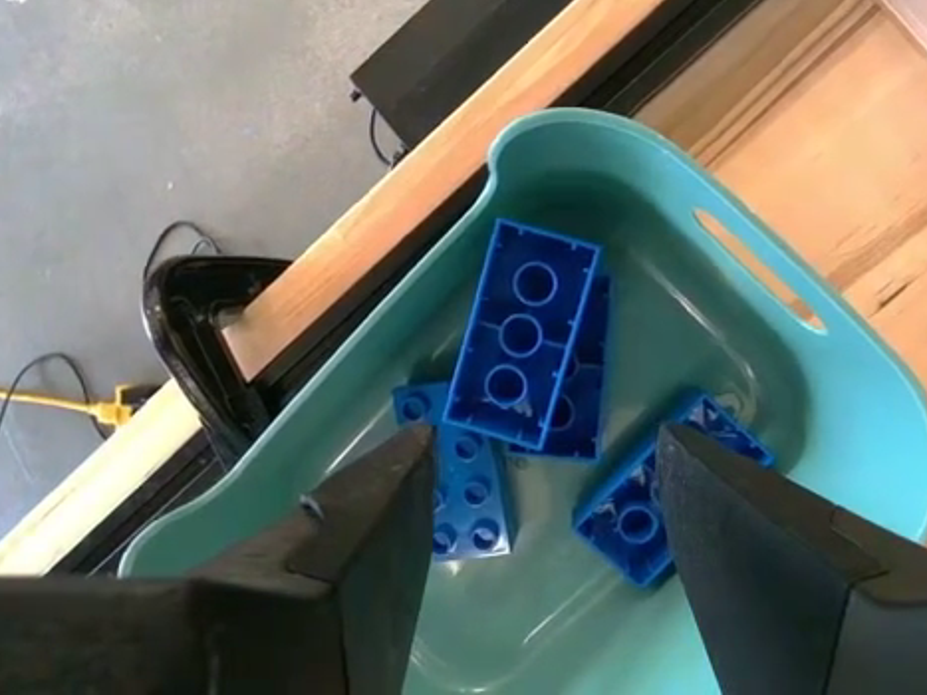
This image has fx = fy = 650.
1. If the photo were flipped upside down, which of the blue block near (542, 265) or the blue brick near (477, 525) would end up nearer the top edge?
the blue brick
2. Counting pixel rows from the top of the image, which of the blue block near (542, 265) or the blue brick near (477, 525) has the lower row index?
the blue block
